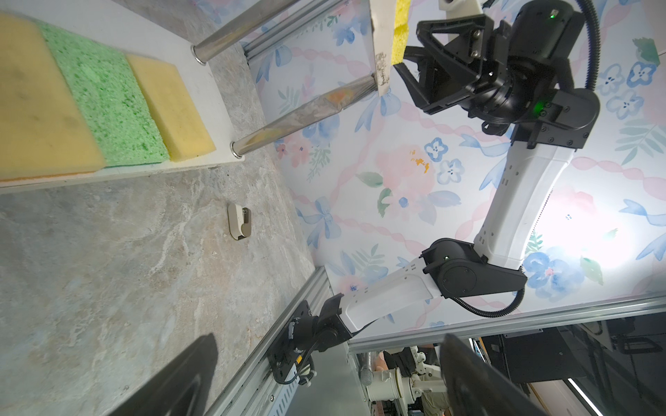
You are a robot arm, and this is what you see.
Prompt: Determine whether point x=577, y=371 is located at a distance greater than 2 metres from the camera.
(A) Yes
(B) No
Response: (B)

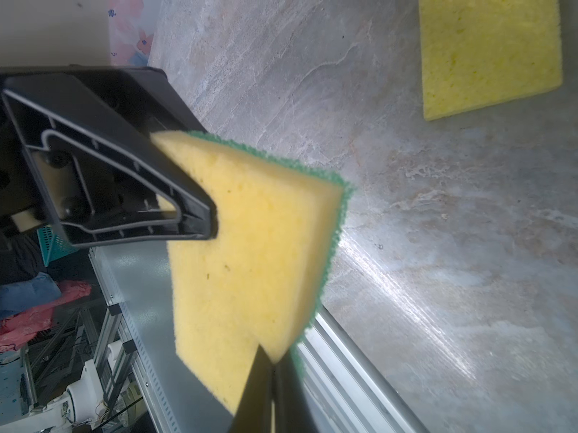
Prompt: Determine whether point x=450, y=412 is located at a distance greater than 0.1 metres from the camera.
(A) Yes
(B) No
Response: (A)

